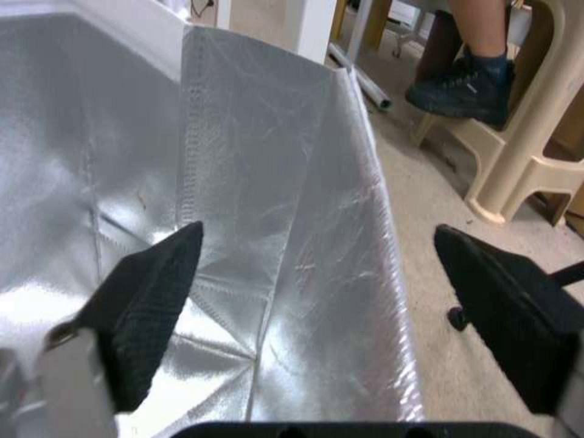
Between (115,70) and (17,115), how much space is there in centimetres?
6.4

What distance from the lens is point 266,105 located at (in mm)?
214

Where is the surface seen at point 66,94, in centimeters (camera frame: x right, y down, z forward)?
(-16.4, -6.8, 21.3)

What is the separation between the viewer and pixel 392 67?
5.101ft

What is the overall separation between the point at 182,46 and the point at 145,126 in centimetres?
6.3

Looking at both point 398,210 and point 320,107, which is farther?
point 398,210

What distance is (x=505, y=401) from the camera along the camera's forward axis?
411mm

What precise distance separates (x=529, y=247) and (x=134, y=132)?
2.868ft

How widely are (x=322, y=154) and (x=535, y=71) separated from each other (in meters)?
0.848

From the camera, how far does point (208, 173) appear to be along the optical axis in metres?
0.237

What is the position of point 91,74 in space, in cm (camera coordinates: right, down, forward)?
(-14.8, -8.0, 21.5)

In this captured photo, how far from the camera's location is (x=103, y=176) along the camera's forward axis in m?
0.247

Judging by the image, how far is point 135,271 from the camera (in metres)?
0.086

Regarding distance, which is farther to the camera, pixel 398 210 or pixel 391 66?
pixel 391 66

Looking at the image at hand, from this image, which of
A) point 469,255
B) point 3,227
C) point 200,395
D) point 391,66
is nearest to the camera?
point 469,255

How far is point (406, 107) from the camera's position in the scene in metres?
1.168

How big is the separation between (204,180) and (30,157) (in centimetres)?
11.8

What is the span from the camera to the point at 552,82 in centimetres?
68.4

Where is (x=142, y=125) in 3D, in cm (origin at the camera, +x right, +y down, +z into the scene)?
(-11.6, -5.5, 22.8)

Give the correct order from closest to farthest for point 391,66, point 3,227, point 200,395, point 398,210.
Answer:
point 3,227
point 200,395
point 398,210
point 391,66

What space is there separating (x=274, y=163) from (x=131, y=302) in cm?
16.9

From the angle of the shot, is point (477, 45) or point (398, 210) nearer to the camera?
point (398, 210)

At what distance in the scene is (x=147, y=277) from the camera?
8.3cm
